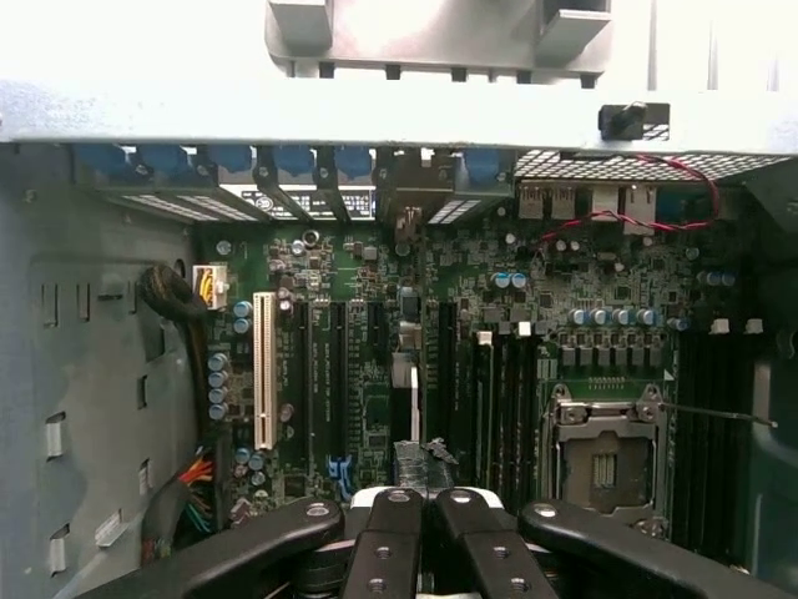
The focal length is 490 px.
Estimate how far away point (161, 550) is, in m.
0.211
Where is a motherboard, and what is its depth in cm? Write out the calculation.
Location: (519, 350)
Endpoints: (209, 351), (679, 363)
Size in pixels = √((679 − 209)² + (363 − 351)²) = 470 px
Actual size ≈ 27.4 cm
Depth = focal length × actual size ÷ size in pixels = 490 × 27.4 ÷ 470 = 28.6 cm
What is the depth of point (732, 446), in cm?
29.2
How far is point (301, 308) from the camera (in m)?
0.273
